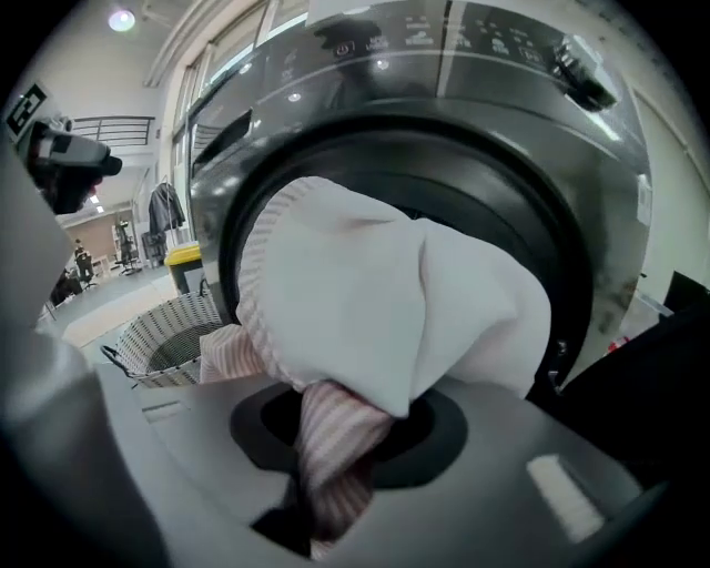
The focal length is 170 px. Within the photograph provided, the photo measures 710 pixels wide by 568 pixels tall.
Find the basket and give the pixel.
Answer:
(166, 340)

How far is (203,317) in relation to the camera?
1.694ft

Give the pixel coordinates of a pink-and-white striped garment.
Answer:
(377, 298)
